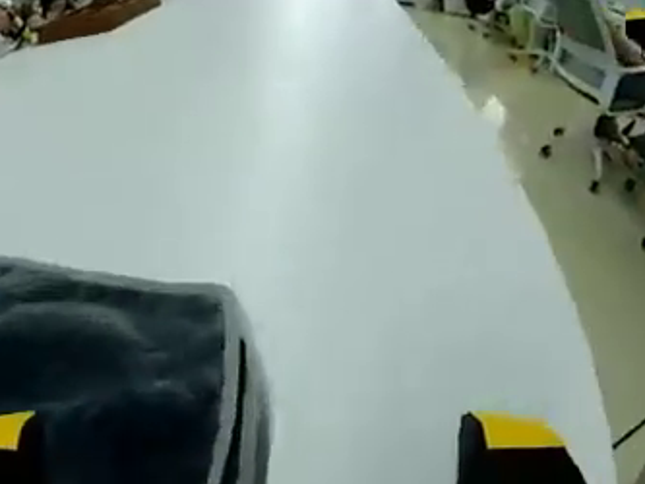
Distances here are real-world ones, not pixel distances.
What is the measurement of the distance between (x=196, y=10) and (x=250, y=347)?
1.023m

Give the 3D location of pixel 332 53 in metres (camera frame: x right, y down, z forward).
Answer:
(0.023, -0.285, 0.579)

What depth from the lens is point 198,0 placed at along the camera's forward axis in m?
1.070

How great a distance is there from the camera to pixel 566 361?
20.0 centimetres

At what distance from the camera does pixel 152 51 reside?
0.629 meters

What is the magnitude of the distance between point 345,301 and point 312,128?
20.8cm

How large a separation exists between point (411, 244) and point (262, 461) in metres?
0.165

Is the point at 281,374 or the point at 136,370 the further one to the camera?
the point at 281,374

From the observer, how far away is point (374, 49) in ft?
1.972

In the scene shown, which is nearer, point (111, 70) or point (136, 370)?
point (136, 370)

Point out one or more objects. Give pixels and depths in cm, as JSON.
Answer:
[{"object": "white table", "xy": [355, 202], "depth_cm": 29.9}, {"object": "folded towel", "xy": [6, 357], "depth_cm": 15.5}]

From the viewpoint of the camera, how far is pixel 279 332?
0.213 metres

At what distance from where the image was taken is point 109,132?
1.261ft

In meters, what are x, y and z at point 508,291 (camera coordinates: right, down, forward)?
(0.118, 0.030, 0.239)

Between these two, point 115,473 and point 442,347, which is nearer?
point 115,473

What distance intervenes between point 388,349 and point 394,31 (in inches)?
26.91

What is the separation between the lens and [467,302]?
0.232m

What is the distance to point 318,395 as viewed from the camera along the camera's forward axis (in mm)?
187
